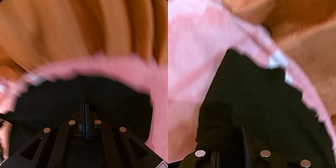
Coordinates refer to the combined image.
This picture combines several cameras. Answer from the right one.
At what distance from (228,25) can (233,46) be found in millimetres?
45

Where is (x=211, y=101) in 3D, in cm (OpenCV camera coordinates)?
(-4.3, 1.9, 13.3)

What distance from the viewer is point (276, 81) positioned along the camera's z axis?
0.718 ft

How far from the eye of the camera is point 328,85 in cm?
31.3

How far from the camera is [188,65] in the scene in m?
0.13

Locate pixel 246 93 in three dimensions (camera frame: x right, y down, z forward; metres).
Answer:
(-0.007, 0.012, 0.170)

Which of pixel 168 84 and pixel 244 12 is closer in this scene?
pixel 168 84

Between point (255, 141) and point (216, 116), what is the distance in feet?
0.18

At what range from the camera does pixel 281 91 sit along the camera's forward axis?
0.716ft

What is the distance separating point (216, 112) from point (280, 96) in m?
0.12

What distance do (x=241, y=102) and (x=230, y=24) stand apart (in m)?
0.14

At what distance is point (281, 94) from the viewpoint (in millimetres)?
215

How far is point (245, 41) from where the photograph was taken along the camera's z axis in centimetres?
22.5

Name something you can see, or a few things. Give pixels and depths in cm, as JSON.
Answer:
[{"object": "black garment", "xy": [254, 94], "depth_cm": 17.8}]

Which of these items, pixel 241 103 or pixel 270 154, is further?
pixel 241 103

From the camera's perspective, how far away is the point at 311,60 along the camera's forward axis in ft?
0.93

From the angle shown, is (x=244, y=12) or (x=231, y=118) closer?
(x=231, y=118)

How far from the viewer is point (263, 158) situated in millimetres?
70
